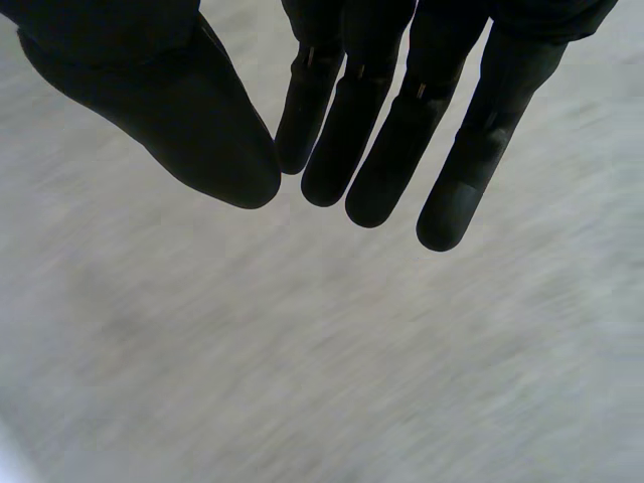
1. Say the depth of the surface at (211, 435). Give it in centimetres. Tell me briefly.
About 45.6 centimeters from the camera.
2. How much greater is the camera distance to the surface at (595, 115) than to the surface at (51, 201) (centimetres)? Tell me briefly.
15.6 centimeters behind.
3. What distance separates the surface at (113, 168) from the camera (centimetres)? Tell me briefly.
Estimated at 44.4 centimeters.
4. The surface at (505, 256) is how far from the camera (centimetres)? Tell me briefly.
Roughly 54.5 centimeters.
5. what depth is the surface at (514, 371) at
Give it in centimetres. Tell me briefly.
Maybe 54.1 centimeters.
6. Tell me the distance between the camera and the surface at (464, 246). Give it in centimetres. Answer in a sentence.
I'd say 53.2 centimeters.
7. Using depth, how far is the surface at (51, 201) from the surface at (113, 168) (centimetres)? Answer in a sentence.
They're about 7.3 centimeters apart.
